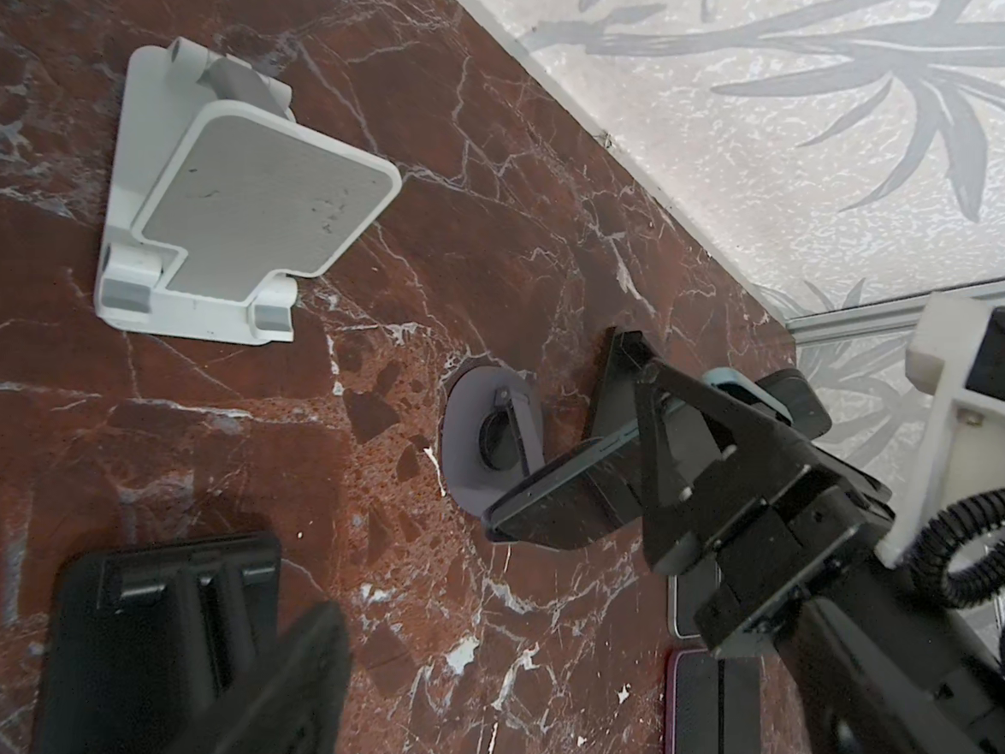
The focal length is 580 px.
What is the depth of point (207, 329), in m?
0.231
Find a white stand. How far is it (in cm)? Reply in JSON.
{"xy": [243, 198], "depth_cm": 19.1}
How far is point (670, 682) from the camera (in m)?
0.440
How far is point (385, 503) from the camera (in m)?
0.287
